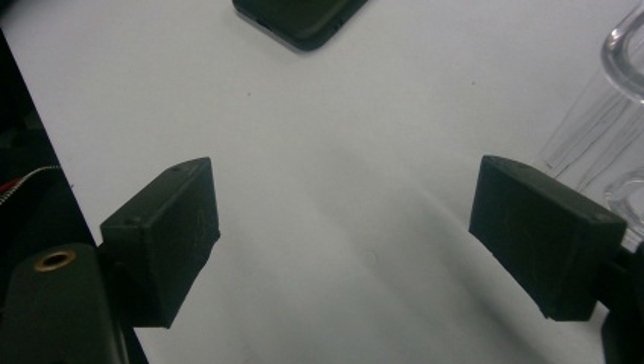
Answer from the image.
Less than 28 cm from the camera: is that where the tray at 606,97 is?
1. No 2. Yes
2
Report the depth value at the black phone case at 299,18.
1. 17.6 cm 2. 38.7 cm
1
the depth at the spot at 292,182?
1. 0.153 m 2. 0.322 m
1
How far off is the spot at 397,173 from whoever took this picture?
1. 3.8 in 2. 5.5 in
2
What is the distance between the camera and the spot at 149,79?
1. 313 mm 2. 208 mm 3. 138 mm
2
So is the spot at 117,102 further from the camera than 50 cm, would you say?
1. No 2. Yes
1
